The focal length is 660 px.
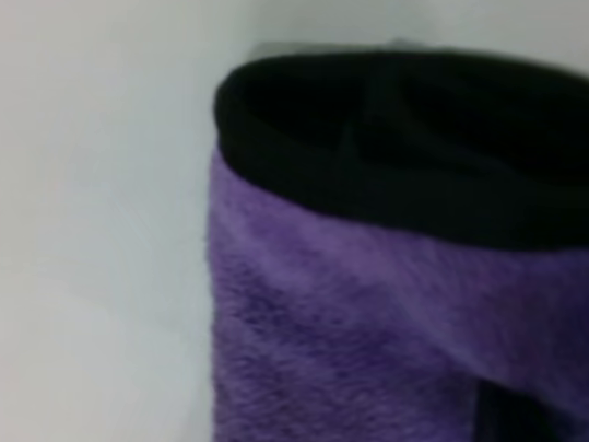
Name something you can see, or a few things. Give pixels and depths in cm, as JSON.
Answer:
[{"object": "purple rag", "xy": [350, 333], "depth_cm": 13.6}]

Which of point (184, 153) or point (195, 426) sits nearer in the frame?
point (184, 153)

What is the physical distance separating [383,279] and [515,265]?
0.025m

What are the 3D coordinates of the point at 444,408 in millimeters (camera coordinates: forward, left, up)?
(136, -31, -39)

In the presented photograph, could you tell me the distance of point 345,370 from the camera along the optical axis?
0.137 meters

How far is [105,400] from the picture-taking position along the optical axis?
6.41 inches

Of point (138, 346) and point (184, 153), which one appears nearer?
point (184, 153)

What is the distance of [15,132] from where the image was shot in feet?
0.439

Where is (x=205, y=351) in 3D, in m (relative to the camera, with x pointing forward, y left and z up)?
(0.151, 0.020, -0.030)

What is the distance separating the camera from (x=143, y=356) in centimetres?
15.5

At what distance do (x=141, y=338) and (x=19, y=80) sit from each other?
0.200 feet

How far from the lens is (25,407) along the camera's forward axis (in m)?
0.169

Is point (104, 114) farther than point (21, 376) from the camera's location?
No

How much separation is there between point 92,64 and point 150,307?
0.054m

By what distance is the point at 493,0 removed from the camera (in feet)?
0.362

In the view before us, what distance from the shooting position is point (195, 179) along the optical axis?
5.21 inches

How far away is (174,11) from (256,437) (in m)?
0.086

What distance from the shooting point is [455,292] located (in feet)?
0.410
